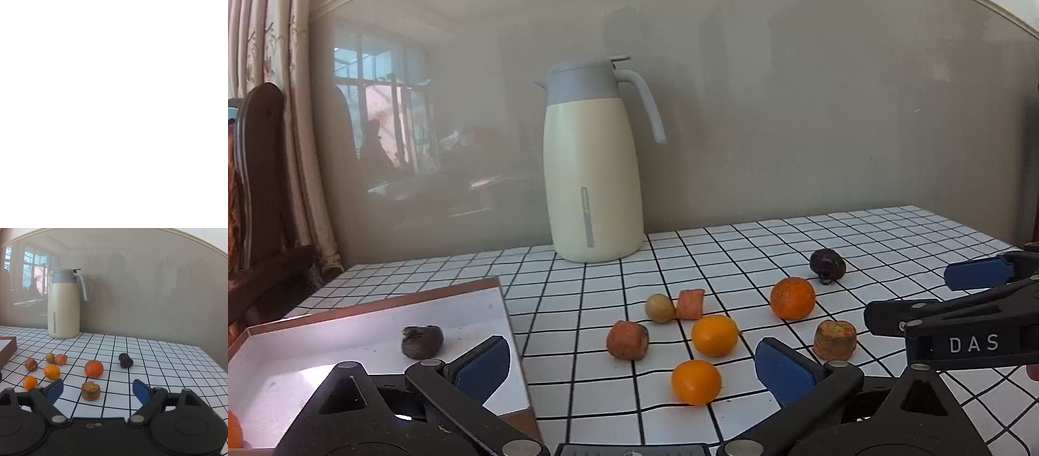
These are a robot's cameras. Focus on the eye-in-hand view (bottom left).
Query: Before I do anything, I need to know how wide the dark fruit at pixel (125, 362) is.
[A] 1.9 cm
[B] 3.0 cm
[C] 5.0 cm
[D] 1.1 cm
Result: B
Query: Before I do anything, I need to know how wide the carrot stub at pixel (90, 391) is.
[A] 14.5 cm
[B] 29.6 cm
[C] 3.5 cm
[D] 7.1 cm
Result: C
Query: So how far is the dark fruit at pixel (125, 362) from the greenish ball at pixel (50, 357)?
[A] 37.1 cm
[B] 19.1 cm
Result: B
